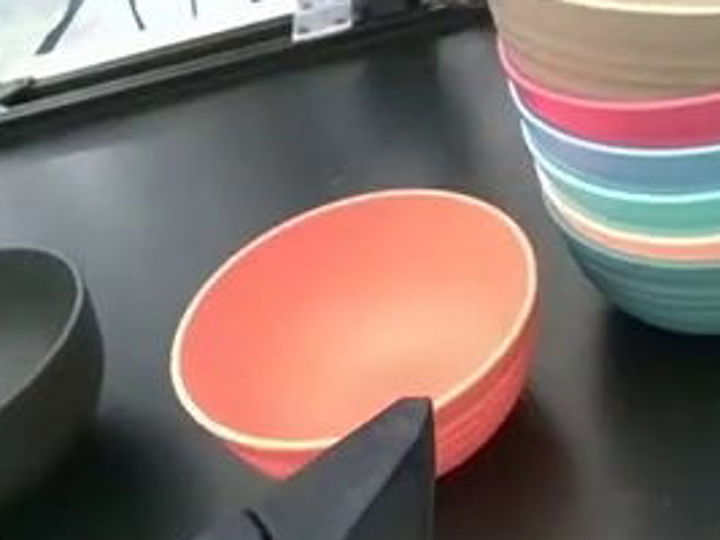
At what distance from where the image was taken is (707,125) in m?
0.28

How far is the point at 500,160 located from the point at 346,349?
0.626 ft

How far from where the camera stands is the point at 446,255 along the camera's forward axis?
403 millimetres

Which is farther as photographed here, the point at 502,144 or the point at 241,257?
the point at 502,144

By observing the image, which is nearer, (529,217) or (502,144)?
(529,217)

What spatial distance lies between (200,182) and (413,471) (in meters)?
0.56

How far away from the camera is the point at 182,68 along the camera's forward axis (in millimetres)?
780

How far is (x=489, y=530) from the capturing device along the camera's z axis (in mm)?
342

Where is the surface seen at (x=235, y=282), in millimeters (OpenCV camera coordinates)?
(-53, 6, 407)

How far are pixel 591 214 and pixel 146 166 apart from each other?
1.387 feet

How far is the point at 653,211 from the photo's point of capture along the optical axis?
1.016 feet

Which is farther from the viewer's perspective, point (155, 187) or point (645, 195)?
point (155, 187)

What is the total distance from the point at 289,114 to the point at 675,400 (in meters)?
0.41

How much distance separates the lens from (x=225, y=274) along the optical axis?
15.96 inches

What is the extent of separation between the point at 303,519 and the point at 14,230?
0.63 m

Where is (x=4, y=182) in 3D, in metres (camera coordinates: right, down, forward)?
(-0.264, -0.066, 0.724)

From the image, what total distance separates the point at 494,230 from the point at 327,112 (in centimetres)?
31.6

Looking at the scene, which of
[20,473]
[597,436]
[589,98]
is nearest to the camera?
[589,98]

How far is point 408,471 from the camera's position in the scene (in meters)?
0.09

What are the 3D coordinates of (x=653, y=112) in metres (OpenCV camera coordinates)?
(0.099, -0.053, 0.283)

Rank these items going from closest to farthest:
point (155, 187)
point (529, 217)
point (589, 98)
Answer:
point (589, 98)
point (529, 217)
point (155, 187)

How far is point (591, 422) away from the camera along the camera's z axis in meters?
0.36

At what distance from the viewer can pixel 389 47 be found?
0.72 m
